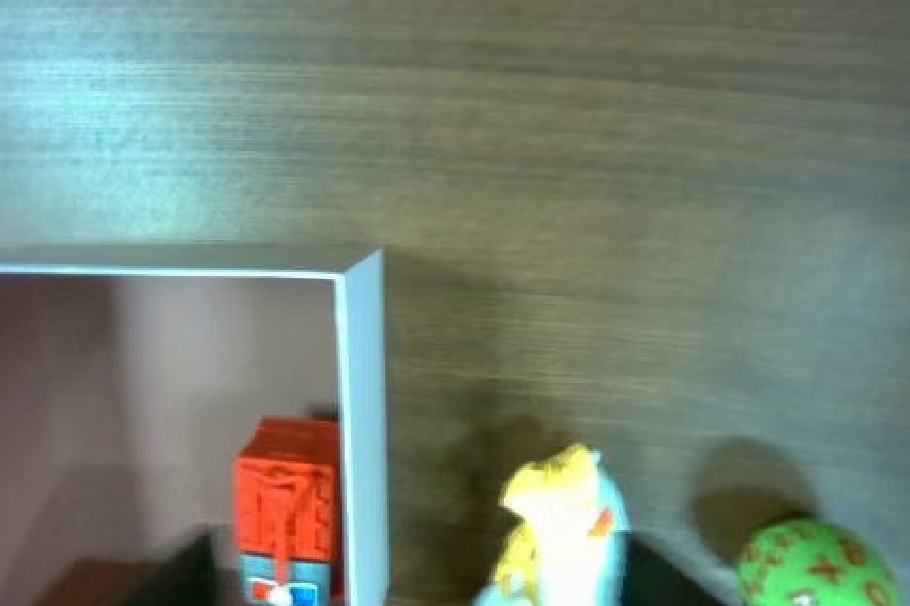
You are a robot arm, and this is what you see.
<question>Which way should I push the green ball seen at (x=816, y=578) to get it farther from the red plastic toy truck: left or right, from the camera's view?
A: left
B: right</question>
<answer>B</answer>
<question>Seen from the camera, does reaching the red plastic toy truck from its left put the hand between the green ball and the red plastic toy truck?
A: no
B: yes</question>
<answer>A</answer>
